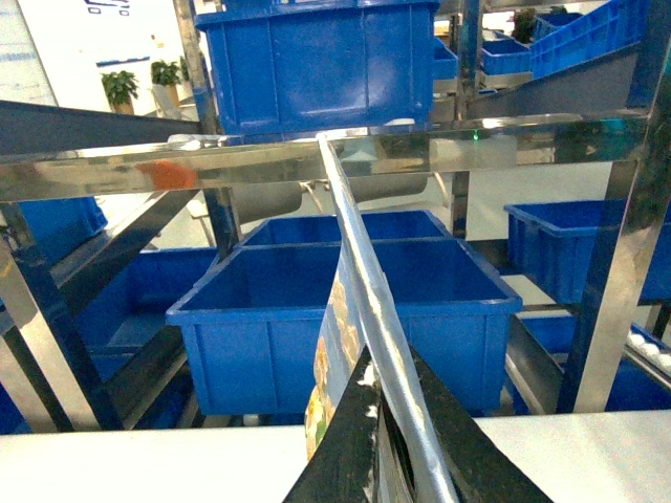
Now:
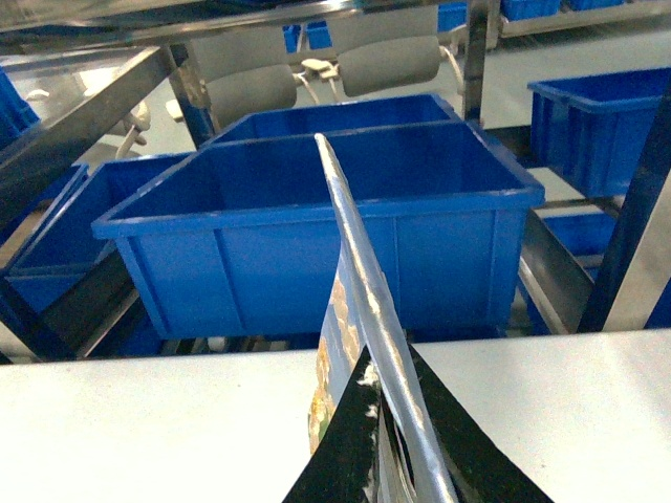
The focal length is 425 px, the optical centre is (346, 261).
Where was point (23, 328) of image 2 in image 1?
[94, 399]
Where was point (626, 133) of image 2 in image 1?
[584, 253]
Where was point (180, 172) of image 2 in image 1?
[224, 271]
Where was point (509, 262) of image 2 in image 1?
[497, 357]
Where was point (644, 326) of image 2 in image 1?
[604, 409]
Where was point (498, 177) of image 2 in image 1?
[485, 288]
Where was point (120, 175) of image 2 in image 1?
[140, 265]
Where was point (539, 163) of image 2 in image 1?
[516, 271]
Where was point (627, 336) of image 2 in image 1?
[592, 417]
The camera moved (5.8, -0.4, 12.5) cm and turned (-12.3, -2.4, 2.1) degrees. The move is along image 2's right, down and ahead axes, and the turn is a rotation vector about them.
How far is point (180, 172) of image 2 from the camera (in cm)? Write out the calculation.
Match in image 1: (224, 271)
Lens distortion: small
Corrected for the turn = (224, 271) rotated by (12.3, 2.4, -2.1) degrees = (240, 183)
Disparity in x = 240 - 180 = 60 px
Pixels from centre = 240 - 346 = -106 px
Depth = (focal length × move right - pixels from centre × move ahead) / disparity = (425 × 5.8 - (-106) × 12.5) / 60 = (2465 - (-1325)) / 60 = 3790 / 60 = 63.2 cm
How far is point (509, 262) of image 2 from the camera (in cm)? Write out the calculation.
Match in image 1: (497, 357)
Lens distortion: small
Corrected for the turn = (497, 357) rotated by (12.3, 2.4, -2.1) degrees = (515, 259)
Disparity in x = 515 - 509 = 6 px, too small to triangulate
Depth by eye ≈ 44.5 cm
